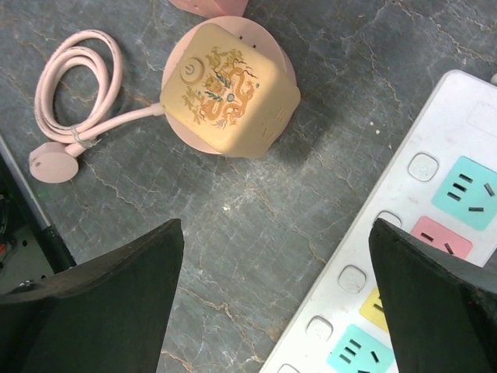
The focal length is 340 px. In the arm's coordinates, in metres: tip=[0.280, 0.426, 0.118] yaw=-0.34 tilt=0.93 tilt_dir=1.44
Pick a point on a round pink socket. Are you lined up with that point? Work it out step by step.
Round pink socket: at (241, 26)
Where the gripper would land if it went straight down: (315, 212)
Offset right in the image ≈ -0.048 m
Offset up in the image ≈ 0.132 m
Image right, in the arm's axes = (cos(yaw), sin(yaw)) = (cos(-0.34), sin(-0.34)) = (0.943, -0.333)
Image up, in the arm's axes = (-sin(yaw), cos(yaw)) = (0.333, 0.943)
Move = offset right × image right + offset up × image up = -0.048 × (0.943, -0.333) + 0.132 × (0.333, 0.943) = (-0.001, 0.140) m
Target = tip + move = (0.280, 0.426) + (-0.001, 0.140) = (0.279, 0.566) m
Distance to move = √((-0.001)² + 0.140²) = 0.140 m
Lined up (within 0.02 m)? 0.140 ≥ 0.02, so no
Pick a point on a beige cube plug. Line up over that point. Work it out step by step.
Beige cube plug: at (229, 96)
Where the gripper would land if it went straight down: (315, 212)
Offset right in the image ≈ -0.031 m
Offset up in the image ≈ 0.064 m
Image right, in the arm's axes = (cos(yaw), sin(yaw)) = (cos(-0.34), sin(-0.34)) = (0.943, -0.333)
Image up, in the arm's axes = (-sin(yaw), cos(yaw)) = (0.333, 0.943)
Move = offset right × image right + offset up × image up = -0.031 × (0.943, -0.333) + 0.064 × (0.333, 0.943) = (-0.008, 0.071) m
Target = tip + move = (0.280, 0.426) + (-0.008, 0.071) = (0.272, 0.497) m
Distance to move = √((-0.008)² + 0.071²) = 0.071 m
Lined up before the move (within 0.02 m)? 0.071 ≥ 0.02, so no
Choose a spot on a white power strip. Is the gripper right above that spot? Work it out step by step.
White power strip: at (485, 144)
Where the gripper would land if it went straight down: (315, 212)
Offset right in the image ≈ 0.106 m
Offset up in the image ≈ 0.043 m
Image right, in the arm's axes = (cos(yaw), sin(yaw)) = (cos(-0.34), sin(-0.34)) = (0.943, -0.333)
Image up, in the arm's axes = (-sin(yaw), cos(yaw)) = (0.333, 0.943)
Move = offset right × image right + offset up × image up = 0.106 × (0.943, -0.333) + 0.043 × (0.333, 0.943) = (0.114, 0.005) m
Target = tip + move = (0.280, 0.426) + (0.114, 0.005) = (0.394, 0.431) m
Distance to move = √(0.114² + 0.005²) = 0.114 m
Lined up (within 0.02 m)? 0.114 ≥ 0.02, so no
